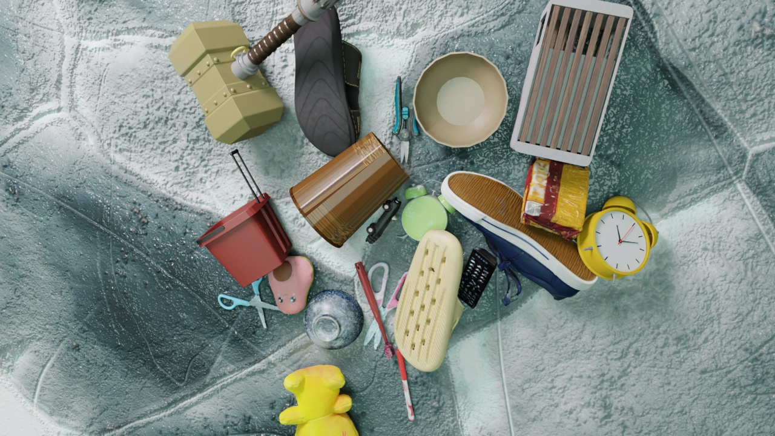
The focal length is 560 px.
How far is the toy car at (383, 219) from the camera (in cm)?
97.6
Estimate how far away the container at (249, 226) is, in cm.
96.3
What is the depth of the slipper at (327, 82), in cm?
93.7
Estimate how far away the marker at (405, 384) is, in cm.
103.9
